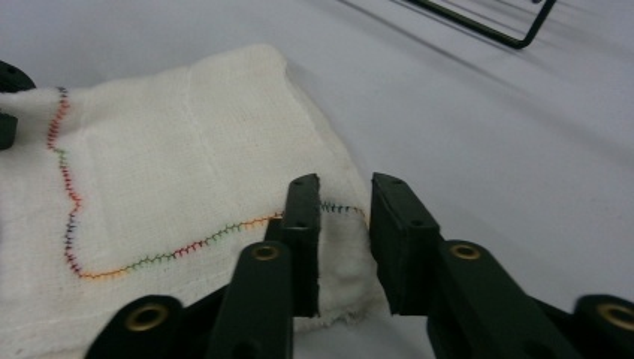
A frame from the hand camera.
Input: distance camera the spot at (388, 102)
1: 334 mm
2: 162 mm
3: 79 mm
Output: 2
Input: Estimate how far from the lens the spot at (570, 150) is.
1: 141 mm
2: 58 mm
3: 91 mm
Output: 1
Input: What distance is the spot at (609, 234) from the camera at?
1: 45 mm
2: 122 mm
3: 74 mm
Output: 2
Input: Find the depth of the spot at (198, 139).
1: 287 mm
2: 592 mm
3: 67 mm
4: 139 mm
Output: 4
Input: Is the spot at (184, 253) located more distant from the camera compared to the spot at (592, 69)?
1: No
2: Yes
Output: 1
